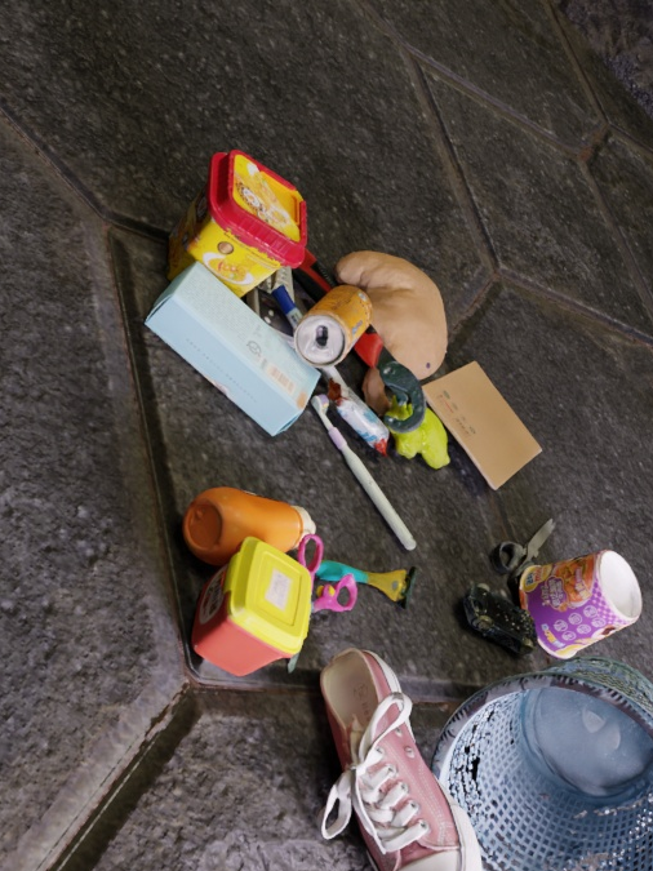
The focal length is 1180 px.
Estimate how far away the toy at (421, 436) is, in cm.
133.0
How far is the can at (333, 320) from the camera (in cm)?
123.5
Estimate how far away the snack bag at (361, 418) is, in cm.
126.1
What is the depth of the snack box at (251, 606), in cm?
96.3
